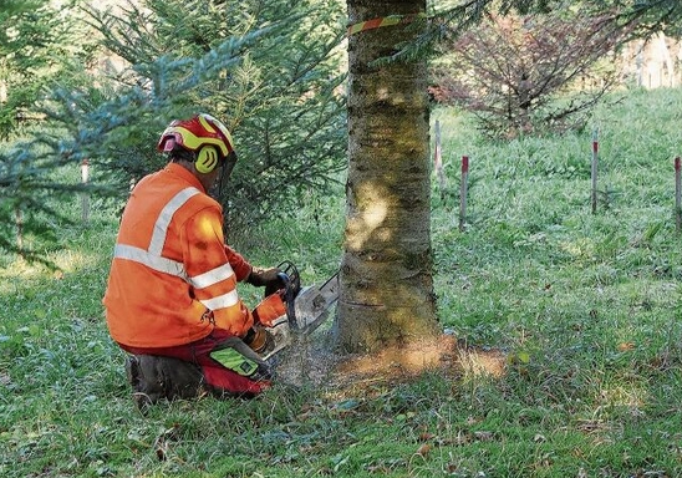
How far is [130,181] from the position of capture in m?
9.60

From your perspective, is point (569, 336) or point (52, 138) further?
point (569, 336)

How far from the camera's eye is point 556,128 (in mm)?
18484

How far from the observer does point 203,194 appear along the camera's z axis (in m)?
5.25

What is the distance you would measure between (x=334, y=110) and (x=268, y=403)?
500cm

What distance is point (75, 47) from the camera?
18785mm

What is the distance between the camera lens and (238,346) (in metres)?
5.36

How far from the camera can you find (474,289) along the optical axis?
26.2ft

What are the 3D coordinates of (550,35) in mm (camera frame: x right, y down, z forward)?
(4086, -3964, 18686)

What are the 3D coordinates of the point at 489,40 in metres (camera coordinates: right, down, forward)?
(2.96, -3.95, 19.07)

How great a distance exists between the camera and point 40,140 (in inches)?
105

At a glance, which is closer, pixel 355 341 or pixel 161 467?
pixel 161 467

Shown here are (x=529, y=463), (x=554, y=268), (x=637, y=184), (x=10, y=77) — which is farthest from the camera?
(x=10, y=77)

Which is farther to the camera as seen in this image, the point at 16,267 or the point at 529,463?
the point at 16,267

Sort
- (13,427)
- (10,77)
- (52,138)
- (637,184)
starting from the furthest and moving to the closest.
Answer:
(10,77) → (637,184) → (13,427) → (52,138)

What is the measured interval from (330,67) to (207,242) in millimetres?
5039

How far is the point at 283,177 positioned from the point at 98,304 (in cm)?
273

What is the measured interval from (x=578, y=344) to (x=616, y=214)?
5762 mm

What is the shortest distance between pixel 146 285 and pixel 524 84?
48.7 ft

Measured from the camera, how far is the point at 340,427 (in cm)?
481

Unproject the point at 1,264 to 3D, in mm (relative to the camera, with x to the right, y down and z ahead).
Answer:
(-1032, 78, 2890)

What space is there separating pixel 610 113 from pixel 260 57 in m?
13.4

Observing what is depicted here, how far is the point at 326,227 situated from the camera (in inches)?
463
